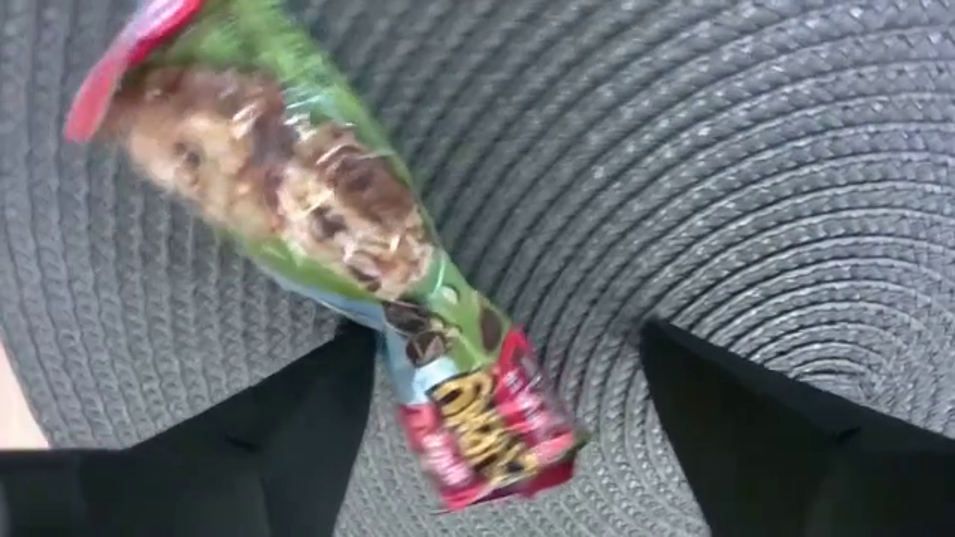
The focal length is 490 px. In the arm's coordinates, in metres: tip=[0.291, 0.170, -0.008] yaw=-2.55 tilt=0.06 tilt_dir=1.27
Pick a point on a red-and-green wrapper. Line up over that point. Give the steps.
Red-and-green wrapper: at (323, 224)
Where the gripper would land: (523, 350)
Gap right in the picture: about -0.032 m
Gap up in the picture: about 0.037 m
Picture right, in the arm's axes = (cos(yaw), sin(yaw)) = (cos(-2.55), sin(-2.55)) = (-0.830, -0.558)
Picture up, in the arm's axes = (-sin(yaw), cos(yaw)) = (0.558, -0.830)
Move = gap right * picture right + gap up * picture up = -0.032 * (-0.830, -0.558) + 0.037 * (0.558, -0.830) = (0.047, -0.013) m
Target = tip + move = (0.291, 0.170) + (0.047, -0.013) = (0.338, 0.157) m
Length of the move = sqrt(0.047^2 + (-0.013)^2) = 0.049 m
Lined up already (within 0.02 m)? 0.049 >= 0.02, so no
